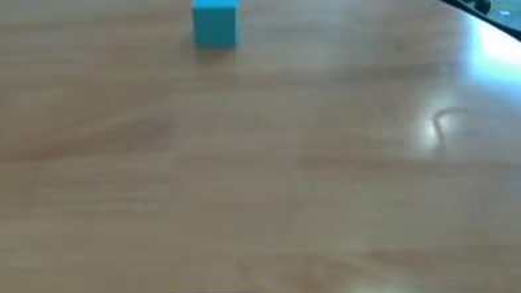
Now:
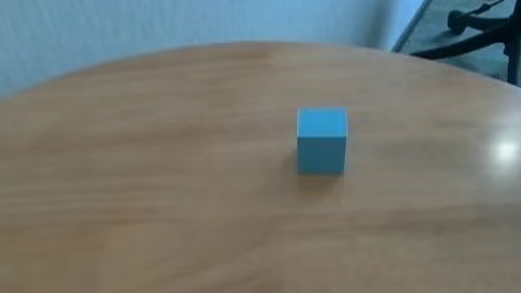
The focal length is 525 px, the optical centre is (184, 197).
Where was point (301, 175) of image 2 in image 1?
[200, 47]
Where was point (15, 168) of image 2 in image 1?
out of view
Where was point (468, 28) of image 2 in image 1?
out of view
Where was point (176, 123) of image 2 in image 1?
[88, 13]
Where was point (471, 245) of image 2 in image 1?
[343, 93]
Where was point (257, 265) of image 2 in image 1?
[153, 113]
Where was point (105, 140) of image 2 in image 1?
[19, 27]
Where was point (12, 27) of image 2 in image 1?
out of view
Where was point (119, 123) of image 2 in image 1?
[33, 14]
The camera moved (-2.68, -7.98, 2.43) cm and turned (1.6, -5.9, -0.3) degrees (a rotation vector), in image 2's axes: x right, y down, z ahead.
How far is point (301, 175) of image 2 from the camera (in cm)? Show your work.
In image 1: (200, 47)
Lens distortion: small
Without the rotation = (200, 47) rotated by (-1.6, 5.9, 0.3) degrees = (255, 62)
Disparity in y = 62 - 175 = -113 px
Pixels from centre = 62 - 197 = -135 px
Depth = (focal length * move down - pixels from centre * move ahead) / disparity = (525 * (-7.98) - (-135) * 2.43) / (-113) = (-4189.5 - (-328.05)) / (-113) = -3861.45 / (-113) = 34.2 cm
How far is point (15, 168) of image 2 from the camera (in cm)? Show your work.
In image 1: out of view, so can't triangulate
Depth by eye ≈ 39.3 cm
